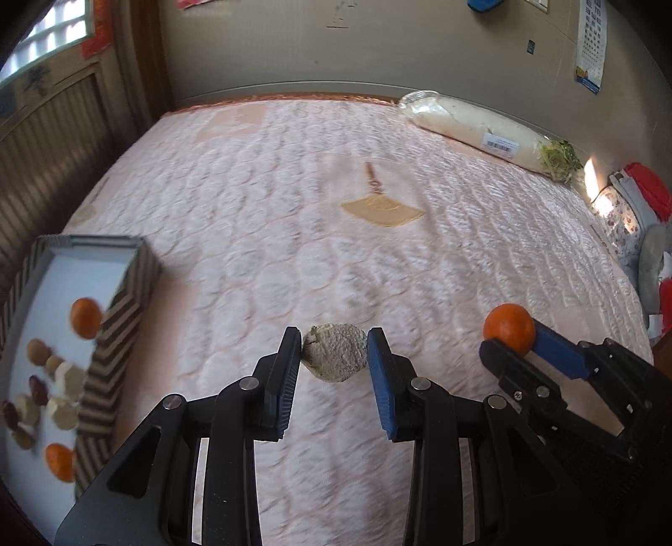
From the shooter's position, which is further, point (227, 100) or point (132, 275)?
point (227, 100)

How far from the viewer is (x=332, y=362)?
0.118 m

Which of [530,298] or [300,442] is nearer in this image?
[300,442]

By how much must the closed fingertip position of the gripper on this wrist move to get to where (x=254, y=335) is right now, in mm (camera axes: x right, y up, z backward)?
(-49, -4, -25)

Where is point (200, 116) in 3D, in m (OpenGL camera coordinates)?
(-0.250, 0.300, -0.377)

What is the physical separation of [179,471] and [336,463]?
9.7 cm

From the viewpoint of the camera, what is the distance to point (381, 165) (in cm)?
27.6

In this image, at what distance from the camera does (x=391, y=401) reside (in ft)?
0.240

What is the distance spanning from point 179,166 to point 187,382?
0.269 m

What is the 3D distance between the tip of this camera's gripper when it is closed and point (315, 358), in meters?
0.016

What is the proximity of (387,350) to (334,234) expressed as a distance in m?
0.127

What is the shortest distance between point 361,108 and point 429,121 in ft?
0.425

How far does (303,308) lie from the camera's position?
168 mm

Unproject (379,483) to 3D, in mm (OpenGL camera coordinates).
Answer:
(26, -115, -107)

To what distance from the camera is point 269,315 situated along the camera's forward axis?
165 mm

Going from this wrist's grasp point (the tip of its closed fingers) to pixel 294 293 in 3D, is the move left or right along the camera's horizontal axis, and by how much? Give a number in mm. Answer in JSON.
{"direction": "left", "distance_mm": 26}

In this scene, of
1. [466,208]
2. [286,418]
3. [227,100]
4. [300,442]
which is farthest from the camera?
[227,100]

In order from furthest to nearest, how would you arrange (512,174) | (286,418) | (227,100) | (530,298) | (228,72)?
(228,72) > (227,100) > (512,174) > (530,298) > (286,418)

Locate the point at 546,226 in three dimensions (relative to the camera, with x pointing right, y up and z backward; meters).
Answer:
(0.268, 0.060, -0.237)

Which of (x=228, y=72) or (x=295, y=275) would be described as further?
(x=228, y=72)

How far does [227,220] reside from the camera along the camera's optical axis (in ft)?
0.700

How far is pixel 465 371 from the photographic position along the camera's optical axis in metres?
0.146

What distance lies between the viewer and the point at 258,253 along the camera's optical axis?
0.193m

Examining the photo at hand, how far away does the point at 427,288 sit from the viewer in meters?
0.182

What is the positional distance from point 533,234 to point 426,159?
6.39 inches

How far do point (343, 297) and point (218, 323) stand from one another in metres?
0.087

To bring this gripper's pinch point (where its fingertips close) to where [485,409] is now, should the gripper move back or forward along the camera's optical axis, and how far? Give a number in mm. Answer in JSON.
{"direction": "back", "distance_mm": 69}
